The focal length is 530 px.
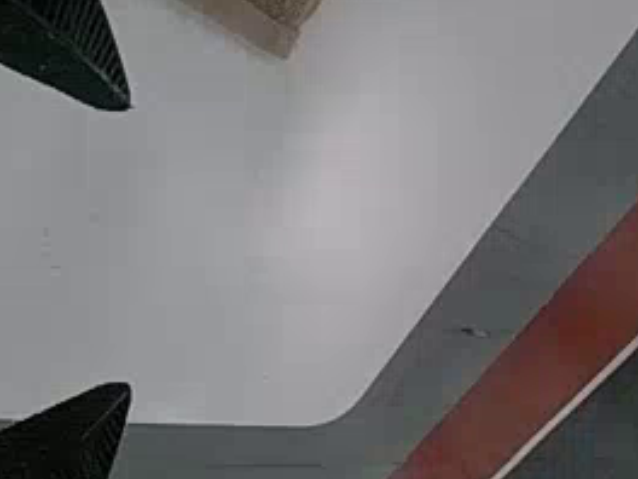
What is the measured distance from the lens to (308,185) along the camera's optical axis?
1.004ft

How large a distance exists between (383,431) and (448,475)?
77.1cm

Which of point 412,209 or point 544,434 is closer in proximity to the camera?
point 412,209

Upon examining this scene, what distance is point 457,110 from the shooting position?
1.009 feet

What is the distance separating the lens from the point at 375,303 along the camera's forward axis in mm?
386

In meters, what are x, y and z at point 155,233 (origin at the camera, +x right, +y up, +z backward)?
(-0.090, 0.003, -0.293)

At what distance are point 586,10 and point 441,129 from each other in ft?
0.343

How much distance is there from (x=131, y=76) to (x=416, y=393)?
2.101 metres

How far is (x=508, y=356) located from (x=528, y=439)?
0.898m

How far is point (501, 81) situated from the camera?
30.6 centimetres

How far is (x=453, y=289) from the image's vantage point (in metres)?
1.816

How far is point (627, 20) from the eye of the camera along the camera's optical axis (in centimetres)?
30.6

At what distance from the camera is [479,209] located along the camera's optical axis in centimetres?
36.3

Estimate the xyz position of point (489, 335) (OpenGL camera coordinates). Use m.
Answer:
(0.682, -0.382, -2.069)

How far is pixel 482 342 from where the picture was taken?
208.5 cm

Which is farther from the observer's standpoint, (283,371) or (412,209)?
(283,371)

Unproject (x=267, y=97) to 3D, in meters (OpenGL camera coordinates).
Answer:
(-0.026, 0.071, -0.267)

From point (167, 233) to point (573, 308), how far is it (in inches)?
87.21

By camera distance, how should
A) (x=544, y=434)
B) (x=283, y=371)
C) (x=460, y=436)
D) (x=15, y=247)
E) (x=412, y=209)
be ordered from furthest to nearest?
1. (x=544, y=434)
2. (x=460, y=436)
3. (x=283, y=371)
4. (x=412, y=209)
5. (x=15, y=247)

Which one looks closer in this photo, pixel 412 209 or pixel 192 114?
pixel 192 114

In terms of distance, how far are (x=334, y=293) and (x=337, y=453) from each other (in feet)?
6.841

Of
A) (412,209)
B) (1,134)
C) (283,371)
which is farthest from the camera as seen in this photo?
(283,371)

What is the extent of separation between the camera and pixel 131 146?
0.851ft
